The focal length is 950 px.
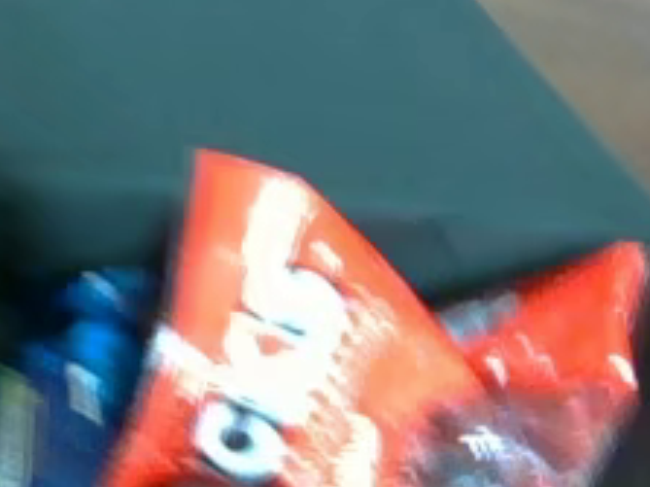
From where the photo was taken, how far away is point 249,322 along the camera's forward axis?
0.211 m

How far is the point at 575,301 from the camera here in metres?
0.269

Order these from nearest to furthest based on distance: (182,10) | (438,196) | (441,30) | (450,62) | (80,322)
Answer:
(80,322) → (438,196) → (182,10) → (450,62) → (441,30)

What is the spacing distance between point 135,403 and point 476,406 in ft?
0.297

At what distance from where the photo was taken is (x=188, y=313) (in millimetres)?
204

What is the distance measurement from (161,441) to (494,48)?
0.204m

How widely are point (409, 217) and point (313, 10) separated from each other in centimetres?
11.1

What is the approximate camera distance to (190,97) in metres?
0.236

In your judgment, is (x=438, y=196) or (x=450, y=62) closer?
(x=438, y=196)

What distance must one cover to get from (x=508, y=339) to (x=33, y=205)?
0.446 feet

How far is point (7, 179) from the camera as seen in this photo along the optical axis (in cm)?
18.7

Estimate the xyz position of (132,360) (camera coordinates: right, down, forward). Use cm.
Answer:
(-4.3, 2.6, 20.6)

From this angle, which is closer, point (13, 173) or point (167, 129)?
point (13, 173)

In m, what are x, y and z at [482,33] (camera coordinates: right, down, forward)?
(0.053, -0.074, 0.359)

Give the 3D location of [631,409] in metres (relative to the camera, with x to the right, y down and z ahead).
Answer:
(0.084, 0.047, 0.283)

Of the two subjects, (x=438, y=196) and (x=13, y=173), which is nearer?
(x=13, y=173)

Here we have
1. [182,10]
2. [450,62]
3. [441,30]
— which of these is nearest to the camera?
[182,10]

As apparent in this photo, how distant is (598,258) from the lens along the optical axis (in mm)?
272

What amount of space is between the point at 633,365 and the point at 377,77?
0.110 metres

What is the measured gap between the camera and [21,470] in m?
0.175

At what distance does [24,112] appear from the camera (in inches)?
7.87

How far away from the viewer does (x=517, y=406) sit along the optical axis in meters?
0.256

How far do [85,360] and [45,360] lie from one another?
1.1cm
